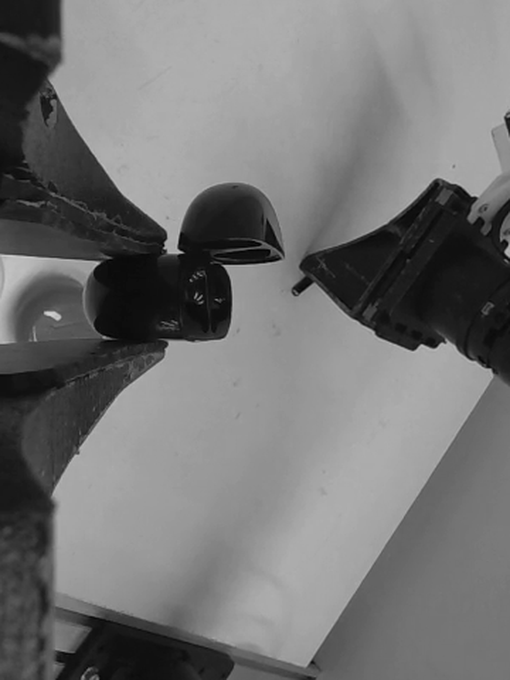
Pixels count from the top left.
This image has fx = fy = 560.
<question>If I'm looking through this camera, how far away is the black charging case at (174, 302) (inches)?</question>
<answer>4.7</answer>
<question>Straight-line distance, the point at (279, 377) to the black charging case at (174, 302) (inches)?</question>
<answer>13.1</answer>
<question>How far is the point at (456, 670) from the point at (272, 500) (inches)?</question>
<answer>13.4</answer>
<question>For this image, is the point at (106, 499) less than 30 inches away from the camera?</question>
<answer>yes</answer>
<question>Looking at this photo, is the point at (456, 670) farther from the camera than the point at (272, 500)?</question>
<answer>yes</answer>
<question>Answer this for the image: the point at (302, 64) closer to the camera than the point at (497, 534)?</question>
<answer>yes</answer>
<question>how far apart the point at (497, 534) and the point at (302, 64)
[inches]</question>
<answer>23.4</answer>
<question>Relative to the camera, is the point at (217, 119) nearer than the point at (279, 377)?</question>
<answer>yes</answer>
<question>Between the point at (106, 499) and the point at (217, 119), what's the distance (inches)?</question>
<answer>10.0</answer>
